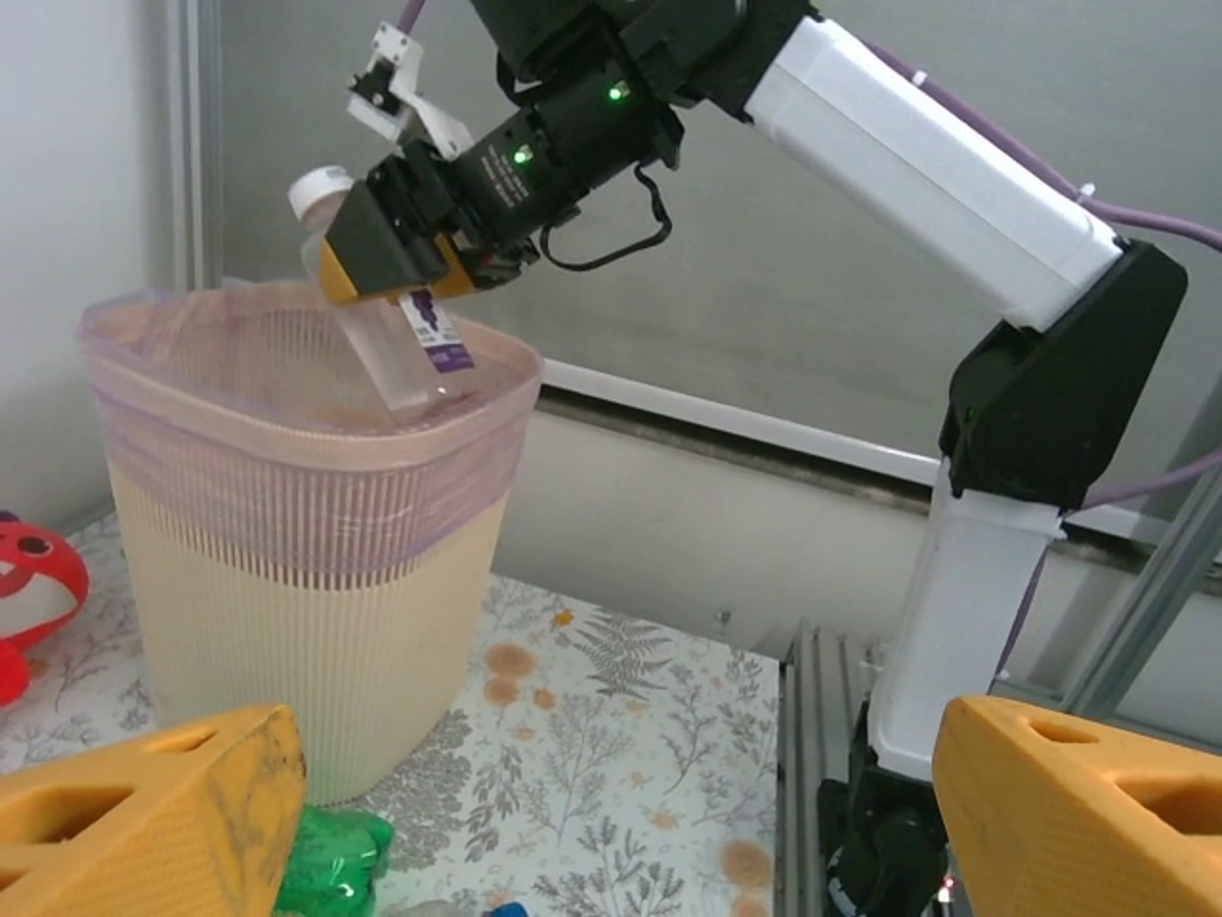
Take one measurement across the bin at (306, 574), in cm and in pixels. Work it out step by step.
Actual size ≈ 25.4 cm
Opposite edges: (111, 486), (486, 585)
Apparent size = √((486 - 111)² + (585 - 486)²) = 388 px
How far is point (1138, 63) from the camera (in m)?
0.613
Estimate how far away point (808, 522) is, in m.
0.856
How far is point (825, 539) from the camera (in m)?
0.860
